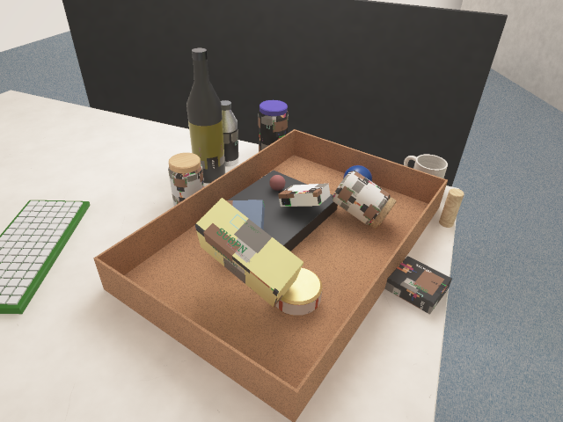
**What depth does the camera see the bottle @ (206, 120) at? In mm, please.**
912

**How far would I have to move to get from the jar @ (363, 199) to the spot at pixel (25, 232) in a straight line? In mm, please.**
669

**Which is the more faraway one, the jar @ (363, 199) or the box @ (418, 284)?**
jar

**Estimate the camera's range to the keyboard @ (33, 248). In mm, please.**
788

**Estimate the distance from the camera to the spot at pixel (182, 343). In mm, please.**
645

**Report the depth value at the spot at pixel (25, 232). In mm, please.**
822

